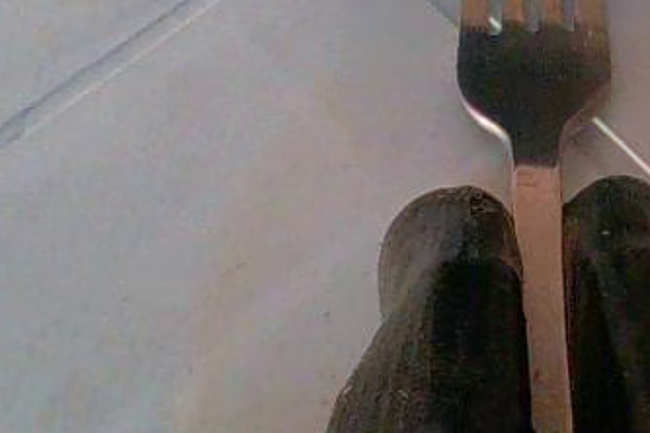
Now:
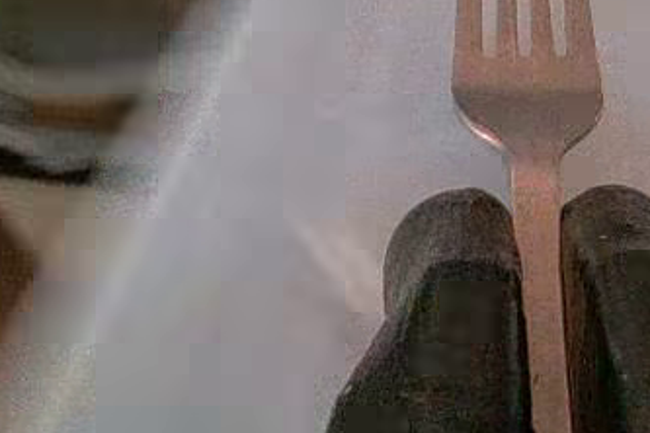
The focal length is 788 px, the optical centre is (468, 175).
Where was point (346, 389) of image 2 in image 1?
on the gripper
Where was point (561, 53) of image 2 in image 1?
moved
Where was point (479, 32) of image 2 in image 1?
moved
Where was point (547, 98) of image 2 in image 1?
moved
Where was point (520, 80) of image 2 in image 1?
moved
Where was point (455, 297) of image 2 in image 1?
on the gripper
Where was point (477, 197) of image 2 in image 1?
on the gripper
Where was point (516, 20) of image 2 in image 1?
moved
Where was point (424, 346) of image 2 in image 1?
on the gripper
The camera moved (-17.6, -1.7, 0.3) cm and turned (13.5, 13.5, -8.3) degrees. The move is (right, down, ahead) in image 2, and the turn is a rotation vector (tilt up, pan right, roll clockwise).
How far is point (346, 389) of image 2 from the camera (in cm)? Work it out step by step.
In image 1: it moves with the camera, so can't triangulate
Depth: about 6.8 cm
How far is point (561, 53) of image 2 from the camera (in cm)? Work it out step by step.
In image 1: it moved, so can't triangulate
Depth: about 12.5 cm
